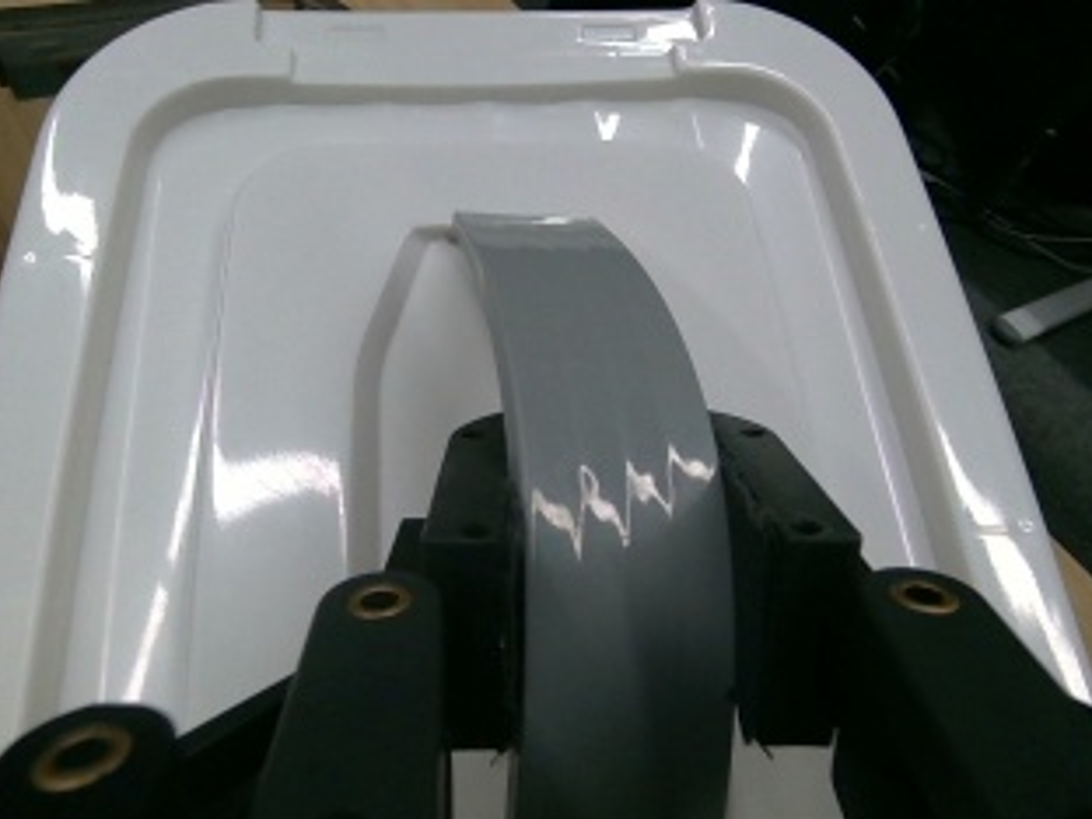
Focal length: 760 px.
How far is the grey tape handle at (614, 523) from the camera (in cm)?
8.2
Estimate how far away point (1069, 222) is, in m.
1.830
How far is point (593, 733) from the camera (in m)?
0.075
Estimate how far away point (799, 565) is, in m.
0.073
